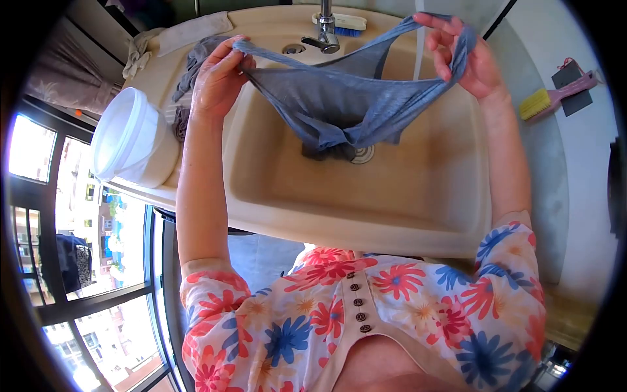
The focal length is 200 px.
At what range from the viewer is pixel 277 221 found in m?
0.368

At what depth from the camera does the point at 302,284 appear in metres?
0.280

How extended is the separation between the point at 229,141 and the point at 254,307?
1.089ft

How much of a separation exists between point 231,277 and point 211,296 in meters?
0.049

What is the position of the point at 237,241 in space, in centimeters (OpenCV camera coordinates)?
(-50.4, 32.8, 118.0)

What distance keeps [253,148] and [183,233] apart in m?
0.283

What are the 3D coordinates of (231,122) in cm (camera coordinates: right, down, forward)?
(-18.8, -14.7, 39.9)

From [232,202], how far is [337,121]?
30.5cm

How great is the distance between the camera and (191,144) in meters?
0.217

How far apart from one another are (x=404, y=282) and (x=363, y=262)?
0.345ft

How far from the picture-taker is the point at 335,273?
29.5 cm

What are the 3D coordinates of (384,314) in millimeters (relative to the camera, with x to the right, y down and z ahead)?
(71, 132, 174)

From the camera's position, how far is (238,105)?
0.403 meters

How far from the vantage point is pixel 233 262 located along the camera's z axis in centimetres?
118.0

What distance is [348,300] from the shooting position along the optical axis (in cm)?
20.8

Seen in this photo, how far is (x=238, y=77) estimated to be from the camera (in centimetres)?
25.5

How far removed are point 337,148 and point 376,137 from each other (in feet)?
0.863

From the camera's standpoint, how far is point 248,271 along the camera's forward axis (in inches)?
48.13
